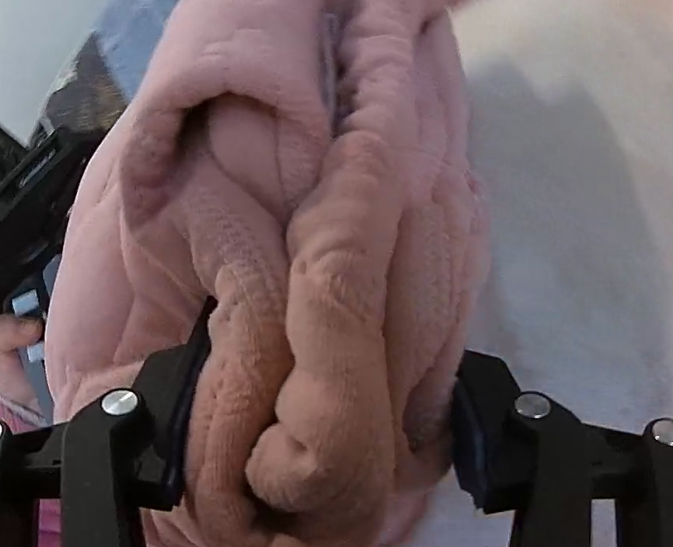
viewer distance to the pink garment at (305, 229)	0.080 m.
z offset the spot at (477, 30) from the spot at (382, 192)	0.219 m.
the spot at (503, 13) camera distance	0.284 m.
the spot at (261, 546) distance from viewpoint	0.080 m.
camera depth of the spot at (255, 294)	0.082 m.
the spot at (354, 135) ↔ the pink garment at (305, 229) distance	0.019 m.
